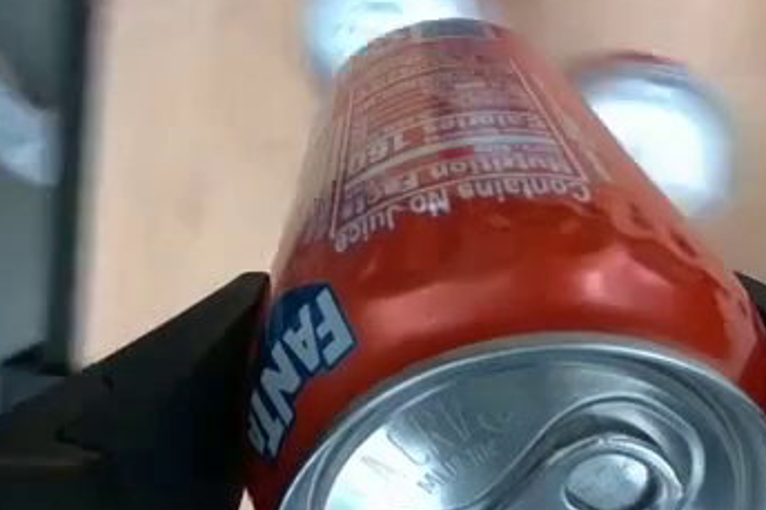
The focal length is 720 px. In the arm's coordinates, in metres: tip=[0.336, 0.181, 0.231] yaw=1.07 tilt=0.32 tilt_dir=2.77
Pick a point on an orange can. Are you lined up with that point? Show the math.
Orange can: pixel (511, 397)
Where the gripper would land: (502, 298)
Error right in the picture ≈ -0.001 m
Error up in the picture ≈ -0.002 m
Picture right, in the arm's axes = (cos(yaw), sin(yaw)) = (cos(1.07), sin(1.07)) = (0.480, 0.877)
Picture up, in the arm's axes = (-sin(yaw), cos(yaw)) = (-0.877, 0.480)
Move = error right × picture right + error up × picture up = -0.001 × (0.480, 0.877) + (-0.002) × (-0.877, 0.480) = (0.001, -0.002) m
Goal = tip + move = (0.336, 0.181) + (0.001, -0.002) = (0.337, 0.179) m
Length of the move = √(0.001² + (-0.002)²) = 0.002 m
Lined up (within 0.02 m)? 0.002 < 0.02, so yes
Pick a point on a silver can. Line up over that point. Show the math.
Silver can: pixel (564, 450)
Where the gripper would land: (502, 298)
Error right in the picture ≈ 0.004 m
Error up in the picture ≈ -0.008 m
Picture right, in the arm's axes = (cos(yaw), sin(yaw)) = (cos(1.07), sin(1.07)) = (0.480, 0.877)
Picture up, in the arm's axes = (-sin(yaw), cos(yaw)) = (-0.877, 0.480)
Move = error right × picture right + error up × picture up = 0.004 × (0.480, 0.877) + (-0.008) × (-0.877, 0.480) = (0.009, 0.000) m
Goal = tip + move = (0.336, 0.181) + (0.009, 0.000) = (0.345, 0.181) m
Length of the move = √(0.009² + 0.000²) = 0.009 m
Lined up before the move (within 0.02 m)? 0.009 < 0.02, so yes
